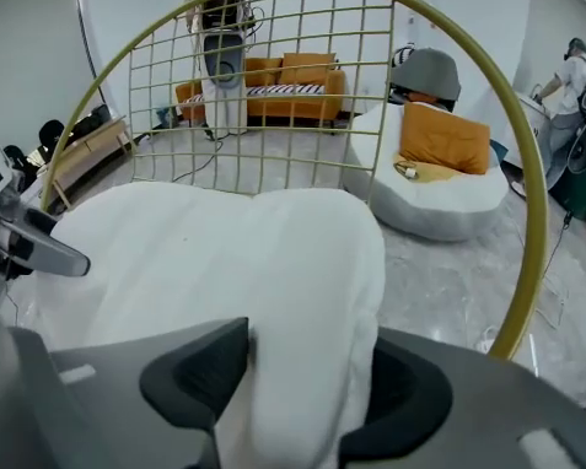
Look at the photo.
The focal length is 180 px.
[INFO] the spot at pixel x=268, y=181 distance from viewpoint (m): 1.077
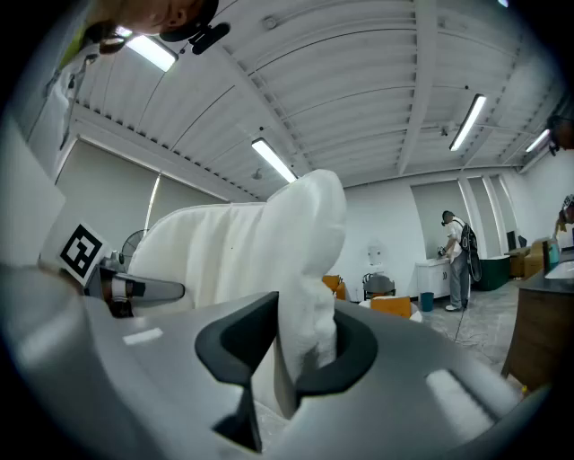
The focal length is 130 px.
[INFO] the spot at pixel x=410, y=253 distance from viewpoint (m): 2.145
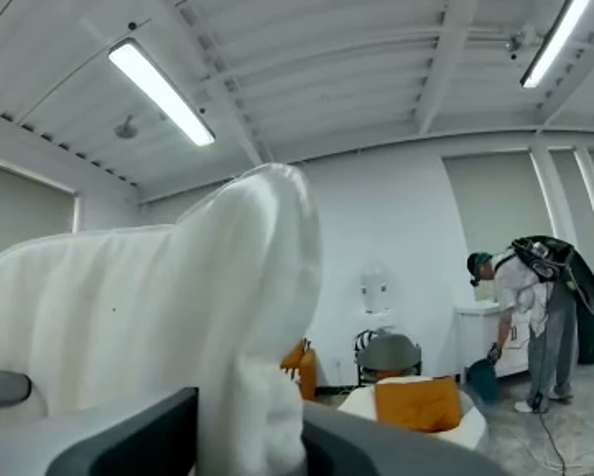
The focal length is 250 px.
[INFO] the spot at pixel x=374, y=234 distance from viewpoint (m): 2.754
